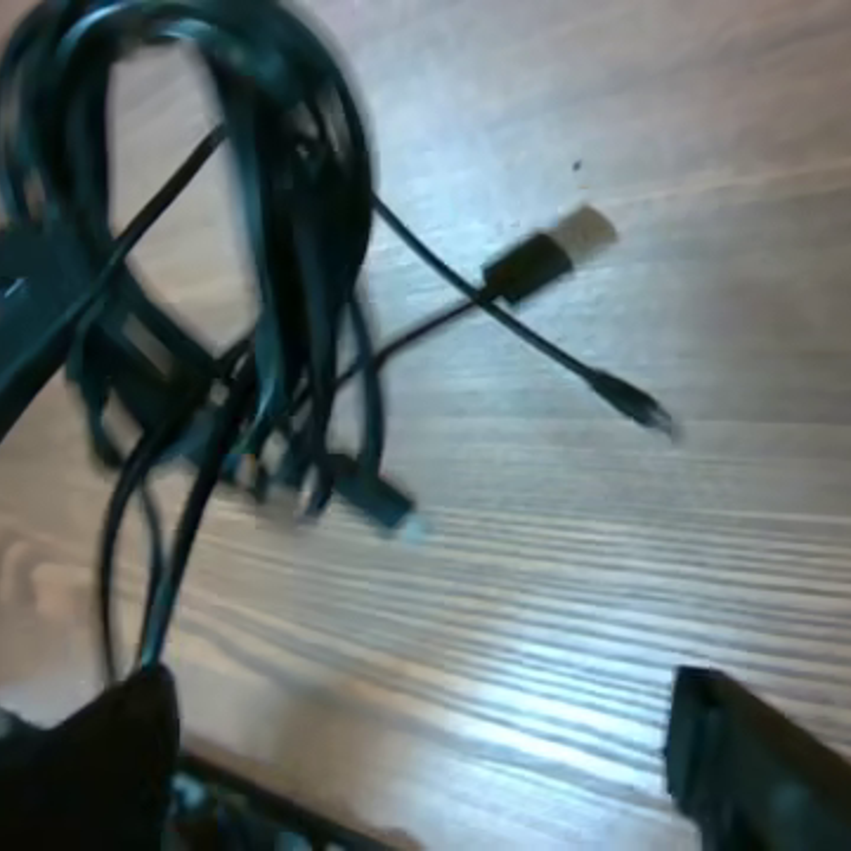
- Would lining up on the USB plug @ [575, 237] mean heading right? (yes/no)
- Yes.
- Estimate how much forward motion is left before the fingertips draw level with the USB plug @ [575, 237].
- 10.3in.
